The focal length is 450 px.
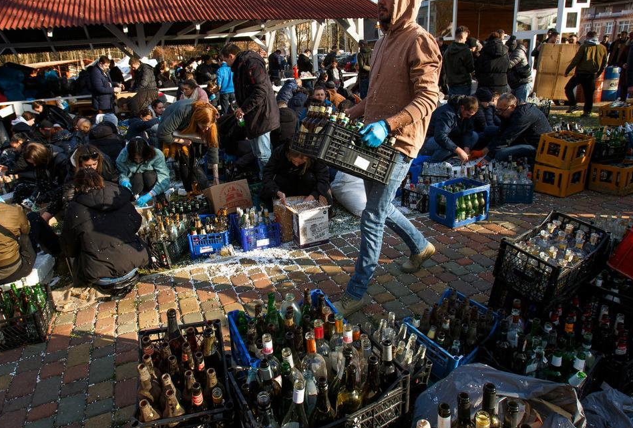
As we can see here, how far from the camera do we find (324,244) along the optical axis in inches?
206

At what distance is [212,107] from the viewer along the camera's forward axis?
21.8ft

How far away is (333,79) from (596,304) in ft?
34.4

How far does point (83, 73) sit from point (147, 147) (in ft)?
25.7

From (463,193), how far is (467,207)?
0.26 meters

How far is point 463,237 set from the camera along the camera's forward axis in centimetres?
528

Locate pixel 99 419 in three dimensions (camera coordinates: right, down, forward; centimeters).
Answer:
(-144, 137, 291)

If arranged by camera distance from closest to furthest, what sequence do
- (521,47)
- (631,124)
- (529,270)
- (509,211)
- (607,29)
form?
(529,270)
(509,211)
(631,124)
(521,47)
(607,29)

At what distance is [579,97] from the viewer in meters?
12.8

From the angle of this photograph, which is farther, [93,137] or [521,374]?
[93,137]

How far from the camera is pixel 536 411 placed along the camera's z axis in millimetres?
2185

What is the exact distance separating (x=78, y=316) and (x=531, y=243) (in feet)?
13.2

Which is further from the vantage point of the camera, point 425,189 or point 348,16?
point 348,16

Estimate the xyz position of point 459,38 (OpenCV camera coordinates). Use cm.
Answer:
(290, -358, 945)

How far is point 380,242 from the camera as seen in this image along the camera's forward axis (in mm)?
3690

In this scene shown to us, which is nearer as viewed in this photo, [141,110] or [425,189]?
[425,189]

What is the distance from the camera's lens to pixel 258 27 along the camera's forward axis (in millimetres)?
17426

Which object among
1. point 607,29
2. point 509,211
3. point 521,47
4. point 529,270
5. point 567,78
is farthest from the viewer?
point 607,29

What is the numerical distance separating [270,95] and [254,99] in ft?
0.80

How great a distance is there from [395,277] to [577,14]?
12530 millimetres

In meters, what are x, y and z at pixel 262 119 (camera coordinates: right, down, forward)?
(-0.75, -1.30, 6.17)

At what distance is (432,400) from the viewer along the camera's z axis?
7.99ft

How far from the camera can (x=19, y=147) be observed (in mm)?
7346
